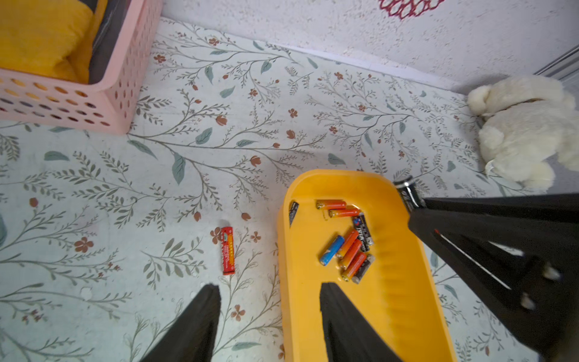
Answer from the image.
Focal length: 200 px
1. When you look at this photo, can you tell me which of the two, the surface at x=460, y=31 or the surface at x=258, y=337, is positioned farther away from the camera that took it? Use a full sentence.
Comparing the surface at x=460, y=31 with the surface at x=258, y=337, the object at greater depth is the surface at x=460, y=31.
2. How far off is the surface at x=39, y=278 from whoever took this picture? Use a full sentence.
Seen from the camera, the surface at x=39, y=278 lies at a depth of 18.4cm.
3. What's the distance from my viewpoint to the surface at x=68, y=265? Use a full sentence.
Along the camera's viewing axis, the surface at x=68, y=265 is 19.2cm out.
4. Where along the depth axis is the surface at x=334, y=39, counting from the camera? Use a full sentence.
The surface at x=334, y=39 lies at roughly 39.6cm from the camera.
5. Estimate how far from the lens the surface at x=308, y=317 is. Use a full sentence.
The estimated depth of the surface at x=308, y=317 from the camera is 22.5cm.
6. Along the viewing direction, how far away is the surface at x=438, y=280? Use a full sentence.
The estimated depth of the surface at x=438, y=280 from the camera is 29.1cm.
